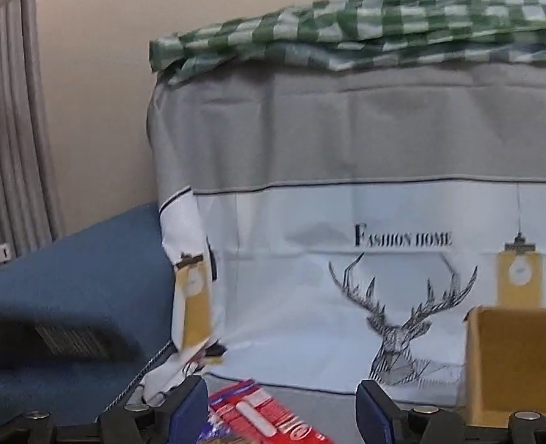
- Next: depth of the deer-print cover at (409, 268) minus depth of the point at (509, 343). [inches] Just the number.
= 8.8
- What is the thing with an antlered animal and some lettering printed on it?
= It is a fabric cover draped over the furniture in front of you.
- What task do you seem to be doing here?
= Probably picking up packets to put in a box
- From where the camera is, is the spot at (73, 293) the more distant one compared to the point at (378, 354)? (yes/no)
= No
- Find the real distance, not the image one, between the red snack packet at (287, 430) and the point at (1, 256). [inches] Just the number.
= 23.9
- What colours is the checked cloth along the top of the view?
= Green and white
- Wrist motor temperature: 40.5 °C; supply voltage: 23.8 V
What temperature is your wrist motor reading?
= 40.5 °C
